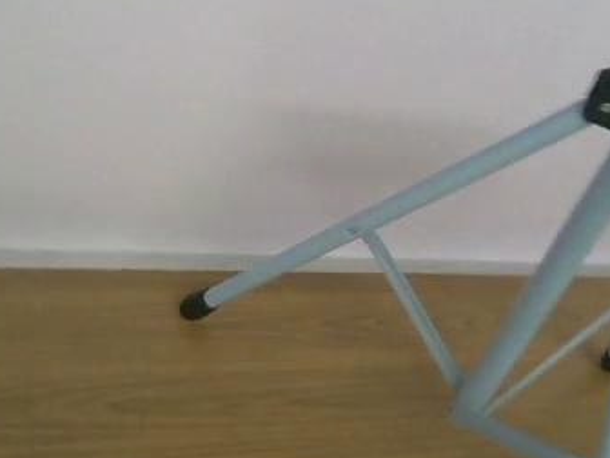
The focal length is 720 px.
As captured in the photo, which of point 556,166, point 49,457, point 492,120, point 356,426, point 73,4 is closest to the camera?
point 49,457

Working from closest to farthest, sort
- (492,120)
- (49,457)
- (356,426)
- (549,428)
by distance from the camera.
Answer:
(49,457) → (356,426) → (549,428) → (492,120)

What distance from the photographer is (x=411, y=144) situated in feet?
1.883

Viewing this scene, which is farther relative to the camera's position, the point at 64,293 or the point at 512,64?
the point at 512,64

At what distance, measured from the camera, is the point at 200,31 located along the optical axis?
466 millimetres

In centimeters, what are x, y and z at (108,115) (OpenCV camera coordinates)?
(-13.3, -7.6, 48.4)

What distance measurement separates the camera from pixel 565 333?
618mm

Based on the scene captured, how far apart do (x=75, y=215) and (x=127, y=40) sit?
142mm

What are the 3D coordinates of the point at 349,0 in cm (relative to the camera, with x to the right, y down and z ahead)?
(2.9, -15.0, 48.2)

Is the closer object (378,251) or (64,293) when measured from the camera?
(378,251)

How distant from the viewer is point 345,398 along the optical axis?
49.0cm

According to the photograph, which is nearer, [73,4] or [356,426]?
[73,4]

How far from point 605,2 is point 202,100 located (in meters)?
0.306

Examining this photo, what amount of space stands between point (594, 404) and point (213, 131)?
362 millimetres

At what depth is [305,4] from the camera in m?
0.475

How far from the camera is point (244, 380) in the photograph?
47.8 cm

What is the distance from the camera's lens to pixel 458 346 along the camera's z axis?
56.5 cm

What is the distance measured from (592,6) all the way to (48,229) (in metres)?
0.436

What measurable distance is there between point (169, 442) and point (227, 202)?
20.3 cm

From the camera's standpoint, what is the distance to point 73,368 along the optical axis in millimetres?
448

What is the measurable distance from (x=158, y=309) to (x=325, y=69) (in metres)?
0.207

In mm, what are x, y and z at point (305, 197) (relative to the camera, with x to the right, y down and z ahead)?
(1, -25, 578)

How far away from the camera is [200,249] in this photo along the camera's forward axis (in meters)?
0.582
